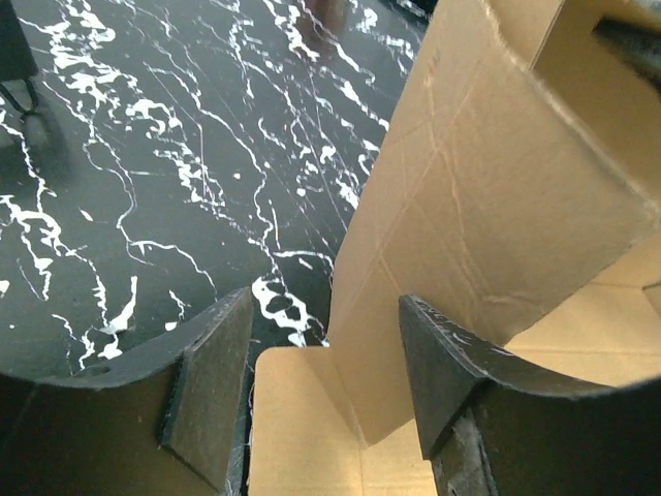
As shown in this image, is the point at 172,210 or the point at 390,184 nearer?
the point at 390,184

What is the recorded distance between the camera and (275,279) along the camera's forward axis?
0.25 metres

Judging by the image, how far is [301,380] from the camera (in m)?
0.22

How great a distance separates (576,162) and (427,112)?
70mm

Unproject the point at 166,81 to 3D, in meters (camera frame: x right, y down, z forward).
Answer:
(-0.142, -0.147, 0.344)

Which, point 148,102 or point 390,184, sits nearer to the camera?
point 390,184

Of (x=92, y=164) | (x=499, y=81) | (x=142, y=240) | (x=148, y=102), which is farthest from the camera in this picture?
(x=148, y=102)

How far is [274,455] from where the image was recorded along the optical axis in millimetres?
195

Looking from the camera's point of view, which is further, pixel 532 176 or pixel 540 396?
pixel 532 176

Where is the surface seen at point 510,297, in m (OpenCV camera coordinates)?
(0.051, 0.013, 0.114)

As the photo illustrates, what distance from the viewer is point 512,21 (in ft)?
0.40

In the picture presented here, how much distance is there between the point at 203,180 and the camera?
28.8cm

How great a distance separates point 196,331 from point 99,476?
4.5cm

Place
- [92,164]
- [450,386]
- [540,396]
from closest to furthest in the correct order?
[540,396], [450,386], [92,164]

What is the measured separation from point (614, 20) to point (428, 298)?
108mm

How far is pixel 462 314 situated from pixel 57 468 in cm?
11.3

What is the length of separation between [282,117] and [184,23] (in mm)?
165

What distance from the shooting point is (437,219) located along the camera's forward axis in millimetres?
139

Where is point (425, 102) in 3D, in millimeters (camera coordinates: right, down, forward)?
(36, -58, 156)

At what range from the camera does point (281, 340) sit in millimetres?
231

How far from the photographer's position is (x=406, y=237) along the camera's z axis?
0.16 m

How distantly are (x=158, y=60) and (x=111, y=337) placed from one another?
0.27 metres

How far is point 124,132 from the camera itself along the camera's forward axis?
0.30 metres
